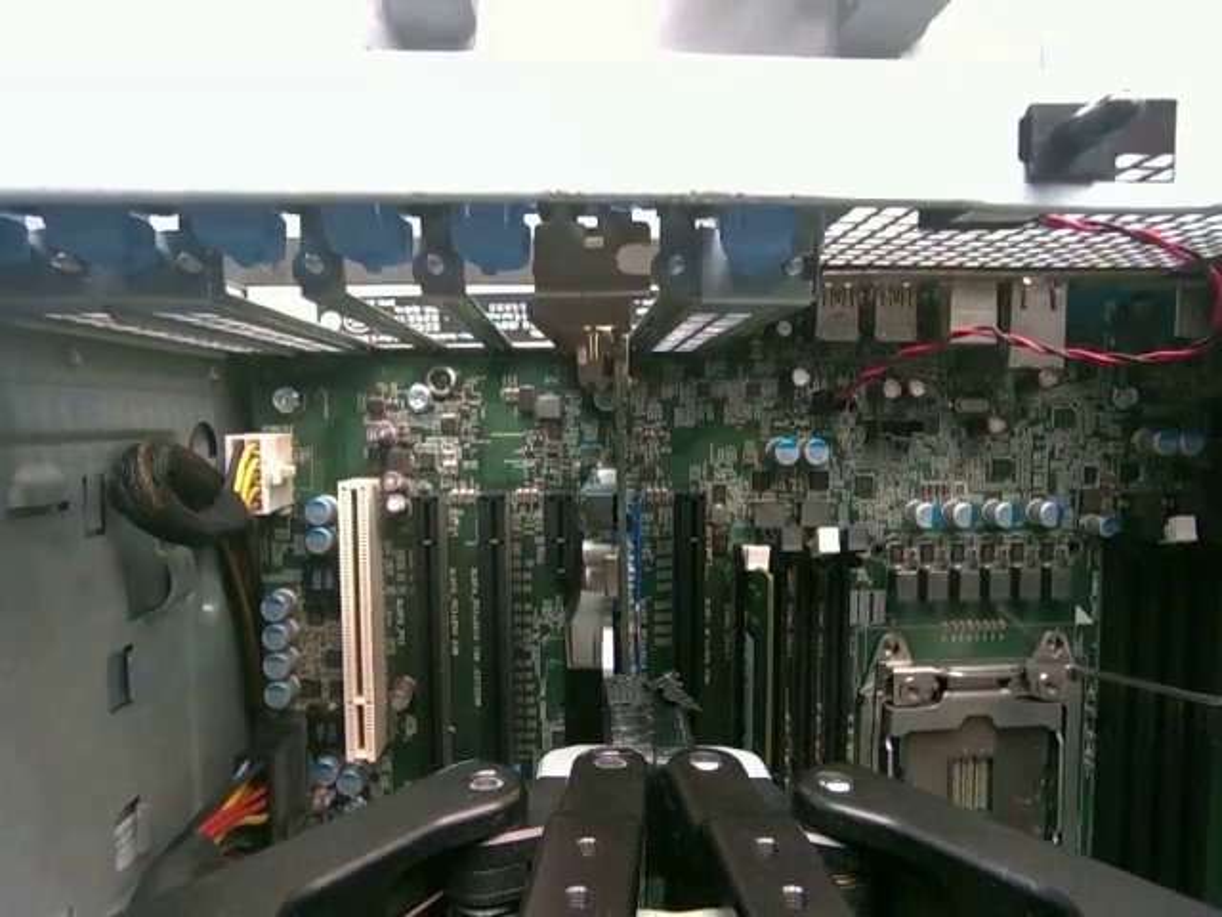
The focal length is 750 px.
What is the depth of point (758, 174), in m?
0.09
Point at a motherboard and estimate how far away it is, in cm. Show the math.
Location: (837, 543)
Edge pixels: (261, 533), (1102, 569)
Size in pixels = √((1102 − 261)² + (569 − 533)²) = 842 px
Real size ≈ 27.4 cm
Depth = focal length × real size ÷ size in pixels = 750 × 27.4 ÷ 842 = 24.4 cm
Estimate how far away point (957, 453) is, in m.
0.24
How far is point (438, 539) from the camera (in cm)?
23.3
